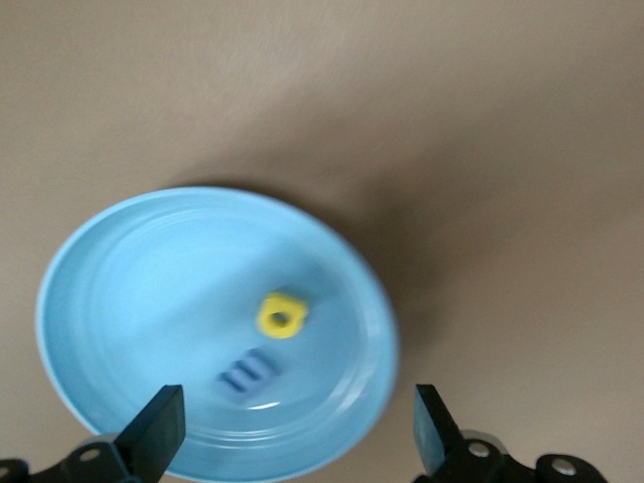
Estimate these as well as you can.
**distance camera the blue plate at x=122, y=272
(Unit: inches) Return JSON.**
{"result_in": 8.5}

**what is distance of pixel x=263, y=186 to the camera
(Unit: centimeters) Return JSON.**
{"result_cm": 20.8}

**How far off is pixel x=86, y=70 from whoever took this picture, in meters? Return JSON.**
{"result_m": 0.189}

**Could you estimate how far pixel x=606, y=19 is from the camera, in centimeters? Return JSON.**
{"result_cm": 18.1}

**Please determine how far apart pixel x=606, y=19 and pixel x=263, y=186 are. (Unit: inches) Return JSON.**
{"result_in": 7.2}

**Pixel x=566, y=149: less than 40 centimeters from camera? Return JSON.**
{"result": true}

